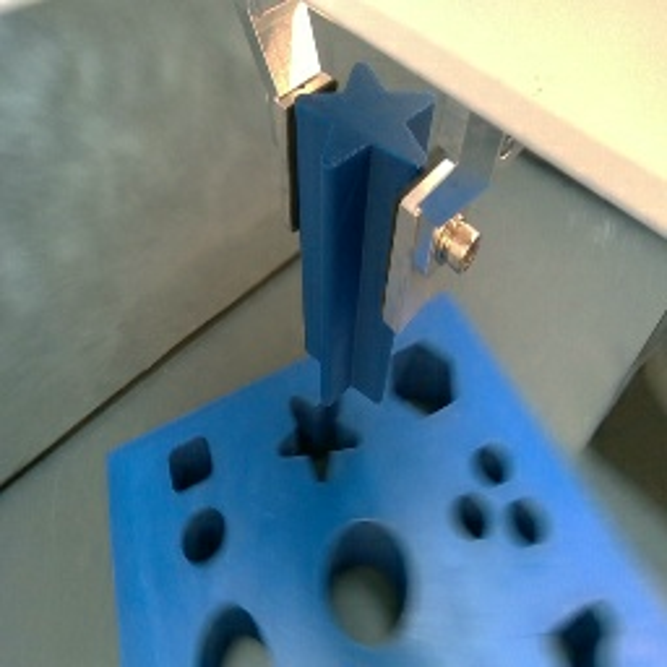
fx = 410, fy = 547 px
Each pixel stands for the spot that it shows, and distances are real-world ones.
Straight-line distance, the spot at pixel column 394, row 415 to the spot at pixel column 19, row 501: ten inches.
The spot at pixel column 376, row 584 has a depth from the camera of nine inches.
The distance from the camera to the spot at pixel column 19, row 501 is eleven inches.
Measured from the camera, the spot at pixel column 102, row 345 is twelve inches away.
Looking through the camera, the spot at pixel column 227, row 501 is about eight inches away.
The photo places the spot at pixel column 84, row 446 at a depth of eleven inches.
